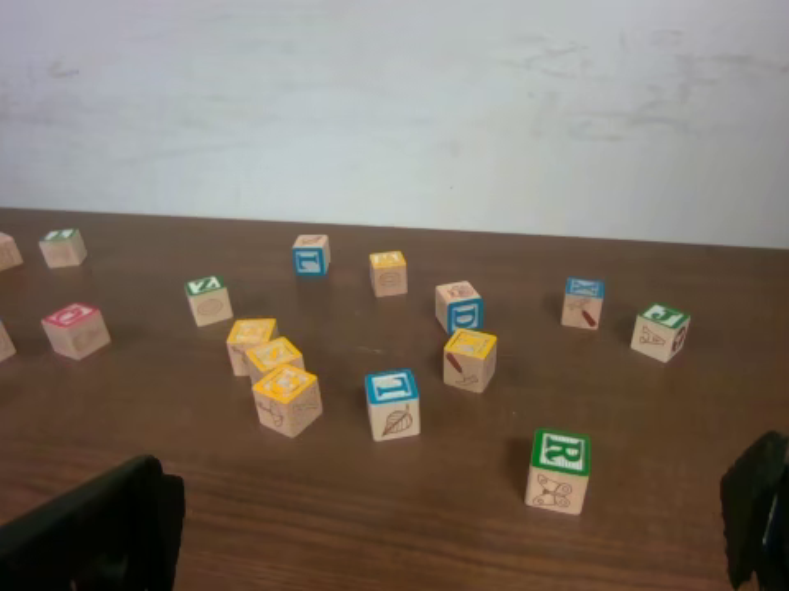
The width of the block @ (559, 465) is 3.0 cm.
